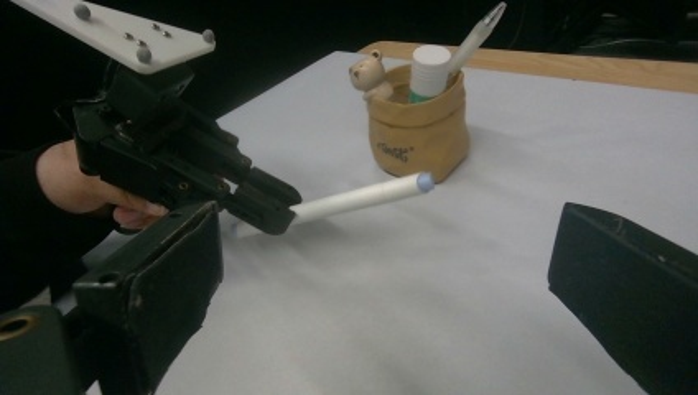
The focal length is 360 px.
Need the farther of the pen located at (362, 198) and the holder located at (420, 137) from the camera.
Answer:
The holder
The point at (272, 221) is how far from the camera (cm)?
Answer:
23.0 centimetres
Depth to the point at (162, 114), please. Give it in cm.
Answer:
22.5 centimetres
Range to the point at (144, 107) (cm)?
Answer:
19.9 centimetres
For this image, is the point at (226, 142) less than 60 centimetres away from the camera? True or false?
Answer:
True
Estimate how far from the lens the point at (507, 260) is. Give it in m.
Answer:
0.226 metres
